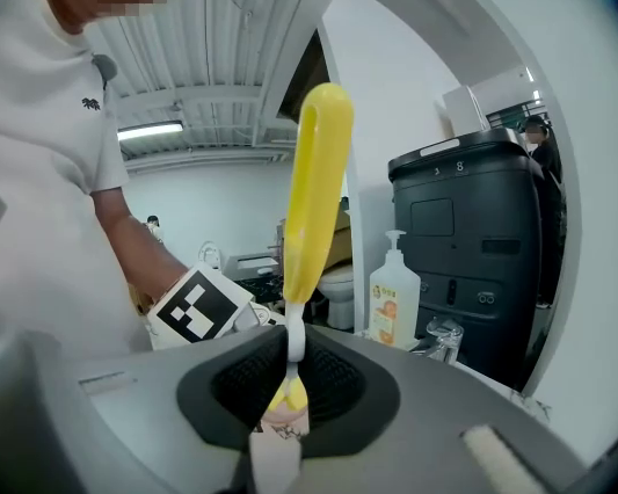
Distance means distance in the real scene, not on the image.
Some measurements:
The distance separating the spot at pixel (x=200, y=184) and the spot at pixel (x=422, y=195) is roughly three hundred seventy centimetres.
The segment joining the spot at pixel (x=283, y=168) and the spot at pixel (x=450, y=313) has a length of three hundred seventy-seven centimetres.
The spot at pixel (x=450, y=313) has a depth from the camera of fifty-one centimetres.
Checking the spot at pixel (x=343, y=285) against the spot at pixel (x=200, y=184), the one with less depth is the spot at pixel (x=343, y=285).
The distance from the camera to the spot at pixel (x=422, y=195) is fifty-six centimetres.
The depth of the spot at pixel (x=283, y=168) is three hundred fifty-seven centimetres.
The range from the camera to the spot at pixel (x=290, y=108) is two hundred six centimetres.
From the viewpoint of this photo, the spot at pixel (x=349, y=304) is one hundred twenty-seven centimetres away.
